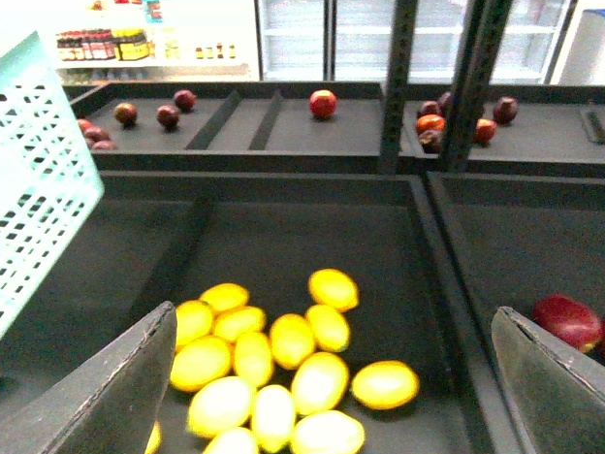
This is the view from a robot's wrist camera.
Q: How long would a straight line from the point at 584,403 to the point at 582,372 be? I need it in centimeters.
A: 0.6 centimeters
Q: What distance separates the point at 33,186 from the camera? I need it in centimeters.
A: 38.2 centimeters
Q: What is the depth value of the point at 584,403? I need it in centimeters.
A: 7.2 centimeters
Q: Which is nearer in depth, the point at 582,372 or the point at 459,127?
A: the point at 582,372
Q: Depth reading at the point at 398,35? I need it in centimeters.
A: 74.7 centimeters
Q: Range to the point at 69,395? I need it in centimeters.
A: 6.6 centimeters
